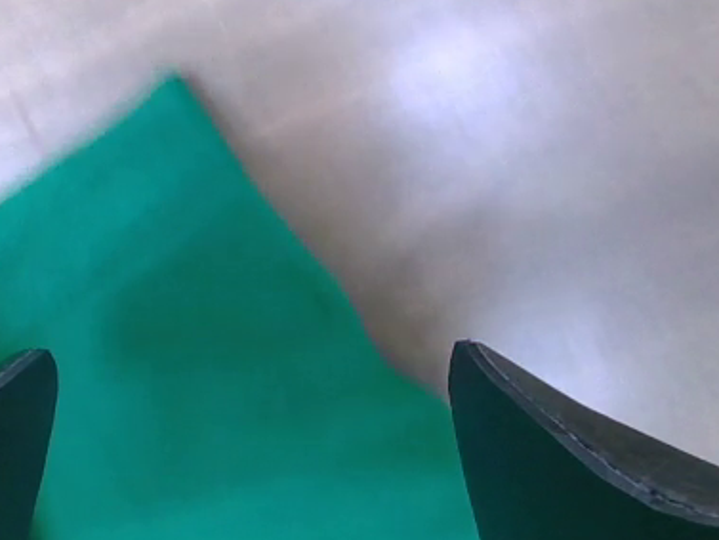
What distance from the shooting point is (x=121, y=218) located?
0.162 m

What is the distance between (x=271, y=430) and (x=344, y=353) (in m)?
0.025

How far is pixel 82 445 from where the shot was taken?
0.558 ft

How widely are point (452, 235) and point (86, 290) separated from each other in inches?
3.25

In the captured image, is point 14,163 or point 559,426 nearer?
point 559,426

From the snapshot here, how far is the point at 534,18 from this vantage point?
0.531 ft

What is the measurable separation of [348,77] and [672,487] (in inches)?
4.25

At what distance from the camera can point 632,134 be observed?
168mm

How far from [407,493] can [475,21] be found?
0.106 m

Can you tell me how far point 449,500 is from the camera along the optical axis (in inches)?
7.04

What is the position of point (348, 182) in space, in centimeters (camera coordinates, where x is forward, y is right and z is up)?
(16.5, -0.3, 1.9)

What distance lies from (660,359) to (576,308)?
0.023m

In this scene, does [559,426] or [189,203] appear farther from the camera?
[189,203]

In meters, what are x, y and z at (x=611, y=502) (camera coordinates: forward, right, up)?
(0.082, 0.026, -0.024)

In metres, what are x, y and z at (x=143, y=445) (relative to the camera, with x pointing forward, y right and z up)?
(0.171, -0.050, -0.041)

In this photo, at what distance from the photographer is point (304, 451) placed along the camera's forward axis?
17.5 cm

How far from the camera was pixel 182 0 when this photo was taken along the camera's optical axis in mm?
156

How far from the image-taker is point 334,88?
0.530 ft

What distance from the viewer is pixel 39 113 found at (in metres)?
0.158

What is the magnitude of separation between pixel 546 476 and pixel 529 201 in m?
0.081

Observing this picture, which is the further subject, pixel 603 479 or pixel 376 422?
pixel 376 422
